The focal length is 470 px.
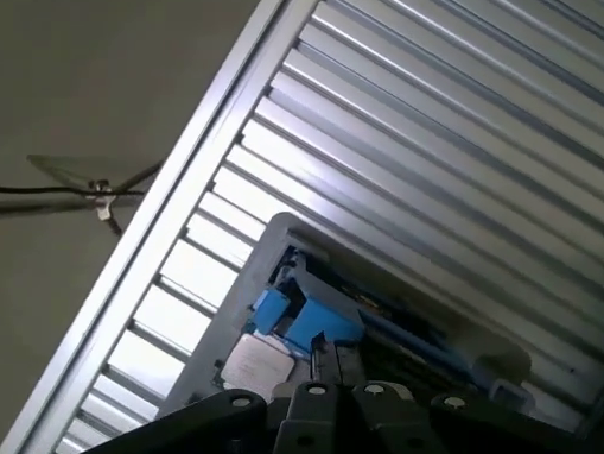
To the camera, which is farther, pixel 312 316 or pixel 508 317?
pixel 508 317

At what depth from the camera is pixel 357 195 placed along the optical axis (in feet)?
1.117

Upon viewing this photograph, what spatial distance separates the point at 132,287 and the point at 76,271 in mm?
880

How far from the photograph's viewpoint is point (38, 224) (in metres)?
1.116

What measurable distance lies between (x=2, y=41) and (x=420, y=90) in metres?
1.149

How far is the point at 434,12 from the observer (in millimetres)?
334

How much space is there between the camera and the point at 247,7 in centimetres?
107.3

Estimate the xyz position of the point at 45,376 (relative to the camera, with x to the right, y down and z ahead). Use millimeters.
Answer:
(-194, 112, 352)

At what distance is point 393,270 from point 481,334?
7.8 centimetres

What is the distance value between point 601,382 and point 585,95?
209mm

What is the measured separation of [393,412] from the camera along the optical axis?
10.1 cm

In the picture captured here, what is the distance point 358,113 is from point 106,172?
91.1 centimetres

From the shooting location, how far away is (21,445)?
35.3 cm

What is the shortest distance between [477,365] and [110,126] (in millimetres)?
1008

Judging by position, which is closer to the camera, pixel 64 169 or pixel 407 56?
pixel 407 56

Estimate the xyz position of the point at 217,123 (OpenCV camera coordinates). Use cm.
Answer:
(-6.1, -7.5, 33.9)

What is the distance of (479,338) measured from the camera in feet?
1.117

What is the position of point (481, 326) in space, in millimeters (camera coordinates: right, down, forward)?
(129, 71, 340)

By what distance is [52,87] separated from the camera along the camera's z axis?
3.585ft

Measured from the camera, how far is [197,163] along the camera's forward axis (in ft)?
1.119

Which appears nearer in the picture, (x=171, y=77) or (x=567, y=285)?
(x=567, y=285)

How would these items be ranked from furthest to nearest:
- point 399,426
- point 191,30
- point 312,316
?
point 191,30, point 312,316, point 399,426

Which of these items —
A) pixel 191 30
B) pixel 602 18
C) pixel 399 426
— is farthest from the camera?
pixel 191 30
